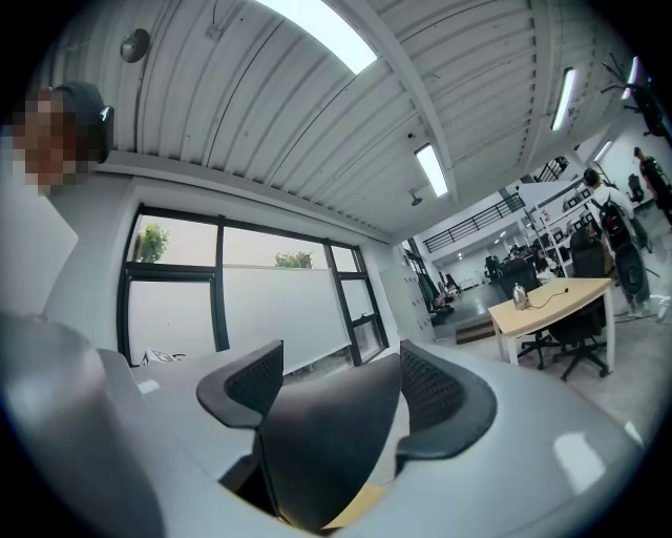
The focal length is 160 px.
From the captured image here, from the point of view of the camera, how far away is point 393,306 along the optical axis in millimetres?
2712

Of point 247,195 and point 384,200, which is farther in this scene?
point 384,200

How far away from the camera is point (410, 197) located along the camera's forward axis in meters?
2.629

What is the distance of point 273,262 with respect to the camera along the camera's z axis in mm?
1917

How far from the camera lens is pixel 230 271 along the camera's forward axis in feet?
4.849

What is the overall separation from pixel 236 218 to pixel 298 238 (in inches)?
36.49

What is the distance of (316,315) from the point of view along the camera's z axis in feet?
6.753

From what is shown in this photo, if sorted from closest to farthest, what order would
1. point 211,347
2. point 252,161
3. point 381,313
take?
1. point 211,347
2. point 252,161
3. point 381,313

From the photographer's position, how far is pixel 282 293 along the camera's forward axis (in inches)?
72.24

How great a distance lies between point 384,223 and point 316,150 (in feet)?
7.495

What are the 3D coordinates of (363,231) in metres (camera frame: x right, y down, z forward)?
(0.485, -0.658, 3.076)

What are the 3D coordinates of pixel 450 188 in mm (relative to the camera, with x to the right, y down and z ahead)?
(1984, -1357, 2316)

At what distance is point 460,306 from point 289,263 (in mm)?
5066

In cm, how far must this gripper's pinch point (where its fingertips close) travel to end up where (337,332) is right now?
227.6

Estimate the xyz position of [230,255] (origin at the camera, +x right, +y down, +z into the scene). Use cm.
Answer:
(-119.3, -9.9, 153.8)

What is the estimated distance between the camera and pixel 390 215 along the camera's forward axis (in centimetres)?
311.4

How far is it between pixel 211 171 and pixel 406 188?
271.7 centimetres

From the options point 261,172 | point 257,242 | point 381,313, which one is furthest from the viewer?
point 381,313

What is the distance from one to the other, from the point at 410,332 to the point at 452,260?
5.582 m

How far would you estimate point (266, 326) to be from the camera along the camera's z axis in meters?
1.539

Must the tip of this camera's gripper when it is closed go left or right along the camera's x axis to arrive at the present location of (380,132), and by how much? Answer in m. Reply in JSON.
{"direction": "right", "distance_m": 0.452}

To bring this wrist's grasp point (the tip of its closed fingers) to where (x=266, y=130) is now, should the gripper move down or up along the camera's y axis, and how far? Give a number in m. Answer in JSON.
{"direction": "up", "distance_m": 1.269}

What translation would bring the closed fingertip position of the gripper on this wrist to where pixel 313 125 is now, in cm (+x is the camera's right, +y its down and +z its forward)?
(-23.4, -135.0, 107.9)

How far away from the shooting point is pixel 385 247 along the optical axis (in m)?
3.802

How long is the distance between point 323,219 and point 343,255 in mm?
927

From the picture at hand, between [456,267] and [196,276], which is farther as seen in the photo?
[456,267]

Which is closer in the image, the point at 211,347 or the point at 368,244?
the point at 211,347
